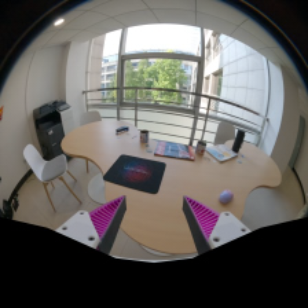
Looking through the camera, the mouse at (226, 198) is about 18.4 in away.
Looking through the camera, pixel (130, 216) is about 16.5 in away.
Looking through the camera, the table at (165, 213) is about 17.3 in away.
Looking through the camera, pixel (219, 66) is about 108.0 in away.
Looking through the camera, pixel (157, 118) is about 86.7 in away.
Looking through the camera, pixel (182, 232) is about 14.4 in away.
